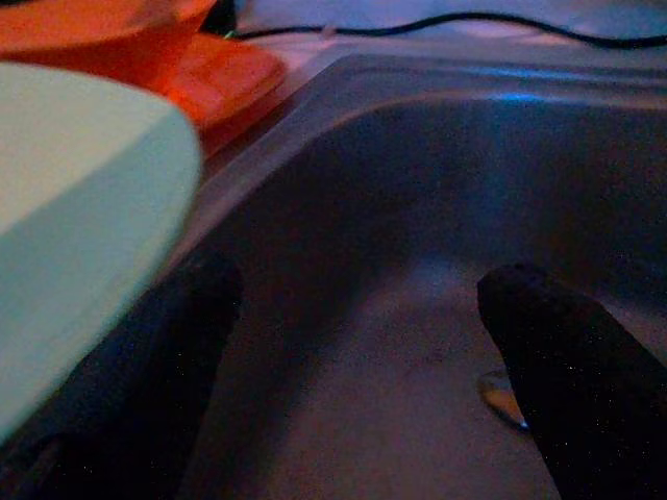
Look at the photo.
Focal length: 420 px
Guess how far the point at (326, 383) is from the lens.
Answer:
295 mm.
Find the distance between the point at (297, 463) and the camera.
Answer:
264 mm.
In this picture, how far from the camera is the point at (396, 171)?
Answer:
280 mm.
Checking: how far is the point at (418, 167) from the point at (297, 463)?
Answer:
210 mm.
what is distance of the point at (443, 189) to the camera
Answer:
292 mm.
In this photo, does the point at (418, 167) lie less than 200 mm from the point the shot was taken from?
Answer:
No.
Determine whether the point at (344, 106) is located at a distance greater than 100 mm from the camera.
Answer:
Yes.
